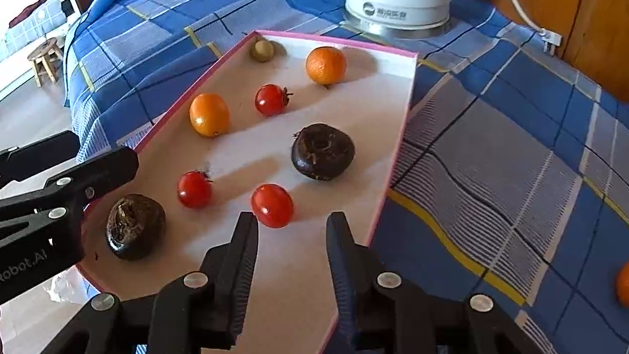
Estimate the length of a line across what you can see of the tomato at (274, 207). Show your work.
True size ≈ 3.1 cm
Opposite edges: (258, 187), (287, 224)
Size in pixels = √((287 − 258)² + (224 − 187)²) = 47 px
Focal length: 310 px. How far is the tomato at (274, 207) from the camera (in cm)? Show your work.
Distance from the camera = focal length × true size / size in pixels = 310 × 3.1 / 47 = 20.4 cm
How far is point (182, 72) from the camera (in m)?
0.336
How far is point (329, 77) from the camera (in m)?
0.289
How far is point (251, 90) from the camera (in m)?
0.310
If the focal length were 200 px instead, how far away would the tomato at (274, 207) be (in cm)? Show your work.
Distance from the camera = focal length × true size / size in pixels = 200 × 3.1 / 47 = 13.2 cm
